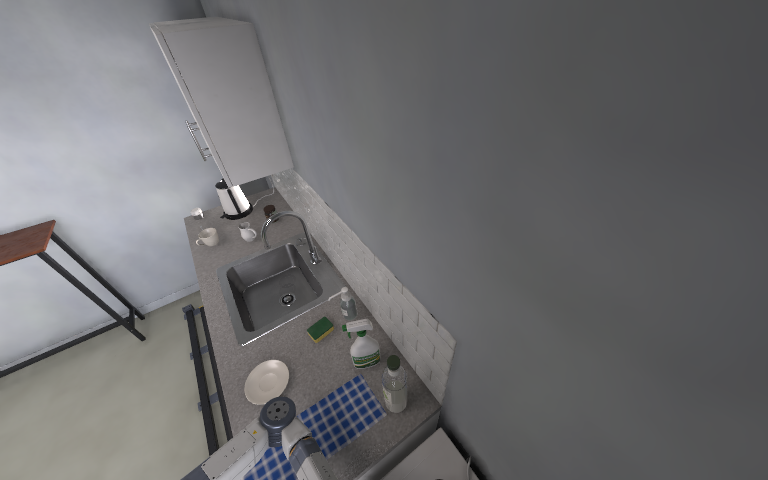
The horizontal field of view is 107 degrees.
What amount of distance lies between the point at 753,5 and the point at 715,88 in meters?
0.05

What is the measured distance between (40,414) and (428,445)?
2621 millimetres

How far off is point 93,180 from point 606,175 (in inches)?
100.88

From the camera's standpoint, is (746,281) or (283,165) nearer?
(746,281)

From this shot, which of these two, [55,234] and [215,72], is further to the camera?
[55,234]

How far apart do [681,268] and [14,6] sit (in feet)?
8.18

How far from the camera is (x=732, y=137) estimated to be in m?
0.20

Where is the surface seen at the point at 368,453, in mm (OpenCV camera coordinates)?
(-48, 660, 882)

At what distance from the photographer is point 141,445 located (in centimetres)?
171.4

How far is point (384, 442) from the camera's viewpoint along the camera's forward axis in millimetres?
901

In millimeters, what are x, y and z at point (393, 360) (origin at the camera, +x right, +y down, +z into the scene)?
(26, 333, 789)

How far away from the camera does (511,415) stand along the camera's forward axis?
24.25 inches

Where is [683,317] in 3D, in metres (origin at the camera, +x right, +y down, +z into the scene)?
(0.287, 0.074, 0.273)

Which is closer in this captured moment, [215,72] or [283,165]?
[215,72]

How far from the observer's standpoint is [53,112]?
1551 mm

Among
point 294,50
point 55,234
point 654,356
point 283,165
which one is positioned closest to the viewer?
point 654,356

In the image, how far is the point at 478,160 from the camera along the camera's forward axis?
1.330 feet

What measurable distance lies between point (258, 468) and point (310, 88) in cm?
113.9

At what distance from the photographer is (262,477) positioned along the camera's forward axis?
2.789ft

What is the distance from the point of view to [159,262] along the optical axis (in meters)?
2.28

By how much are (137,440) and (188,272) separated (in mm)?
1202

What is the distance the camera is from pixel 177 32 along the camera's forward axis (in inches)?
35.55

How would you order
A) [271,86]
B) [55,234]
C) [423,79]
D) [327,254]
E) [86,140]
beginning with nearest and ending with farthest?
[423,79] < [271,86] < [327,254] < [86,140] < [55,234]
